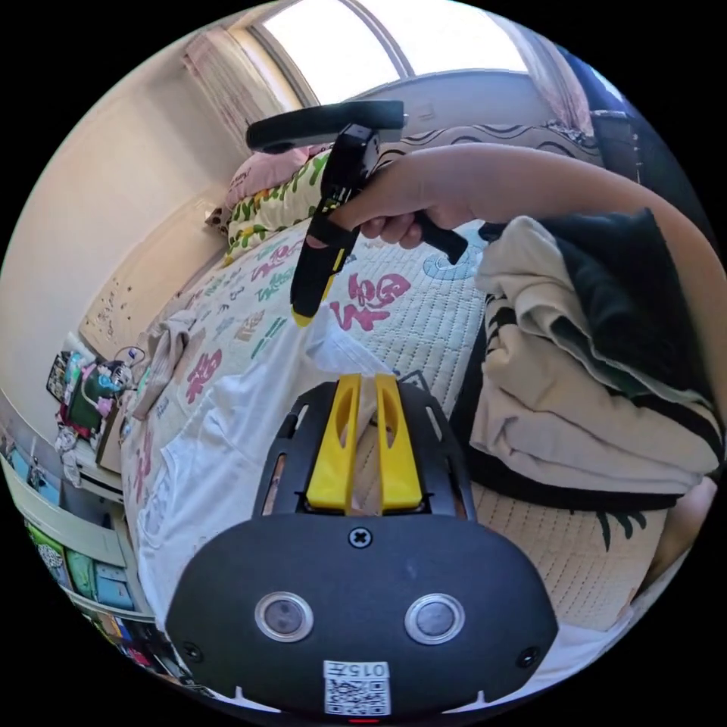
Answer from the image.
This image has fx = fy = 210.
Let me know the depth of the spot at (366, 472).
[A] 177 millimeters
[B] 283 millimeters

A

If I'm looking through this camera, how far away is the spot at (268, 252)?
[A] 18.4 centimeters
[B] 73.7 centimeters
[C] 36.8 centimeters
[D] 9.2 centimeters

B

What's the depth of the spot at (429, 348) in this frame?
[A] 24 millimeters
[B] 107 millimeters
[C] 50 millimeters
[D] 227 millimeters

D

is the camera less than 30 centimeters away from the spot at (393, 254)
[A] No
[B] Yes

A

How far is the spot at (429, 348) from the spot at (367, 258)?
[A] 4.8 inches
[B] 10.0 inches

B

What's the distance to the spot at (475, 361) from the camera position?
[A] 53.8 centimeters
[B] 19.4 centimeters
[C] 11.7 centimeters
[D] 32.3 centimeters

B

